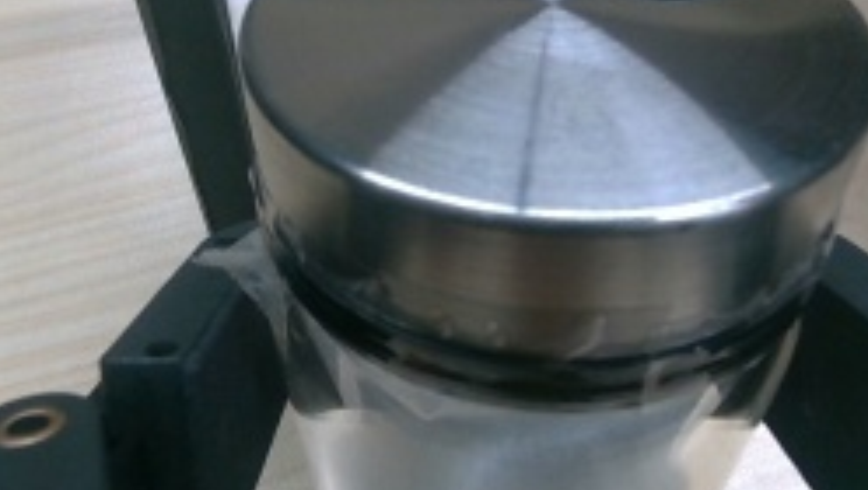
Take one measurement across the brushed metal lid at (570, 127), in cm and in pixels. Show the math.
True size ≈ 4.9 cm
Edge pixels: (253, 127), (866, 127)
Size in the image = 866 − 253 = 613 px
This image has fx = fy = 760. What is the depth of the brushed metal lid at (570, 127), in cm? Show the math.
Depth = focal length × true size / size in the image = 760 × 4.9 / 613 = 6.1 cm
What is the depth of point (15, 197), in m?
0.259
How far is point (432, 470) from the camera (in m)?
0.070
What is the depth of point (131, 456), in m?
0.069
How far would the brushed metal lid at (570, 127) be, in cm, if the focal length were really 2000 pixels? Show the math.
Depth = focal length × true size / size in the image = 2000 × 4.9 / 613 = 16.0 cm
